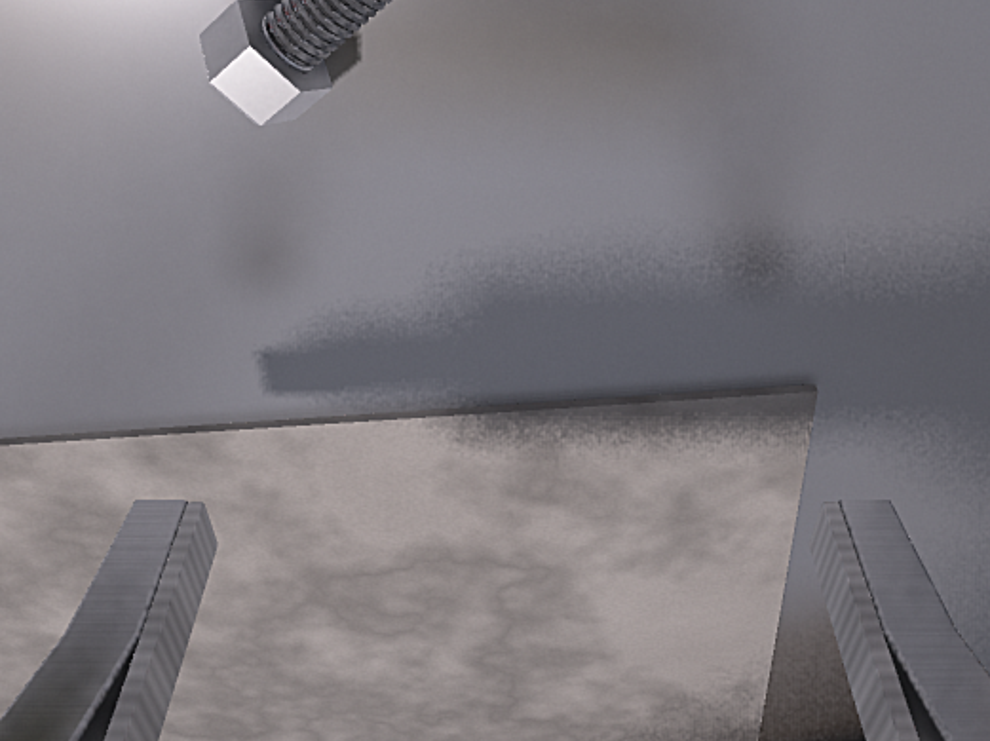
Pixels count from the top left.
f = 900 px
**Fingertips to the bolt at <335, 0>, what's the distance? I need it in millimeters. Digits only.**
72

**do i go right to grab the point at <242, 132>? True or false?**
false

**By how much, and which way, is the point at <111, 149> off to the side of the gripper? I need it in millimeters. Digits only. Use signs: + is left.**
53

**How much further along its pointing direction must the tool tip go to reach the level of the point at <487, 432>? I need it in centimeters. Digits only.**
2.6

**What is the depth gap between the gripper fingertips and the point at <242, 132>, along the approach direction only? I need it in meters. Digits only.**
0.028

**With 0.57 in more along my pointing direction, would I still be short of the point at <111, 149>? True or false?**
true

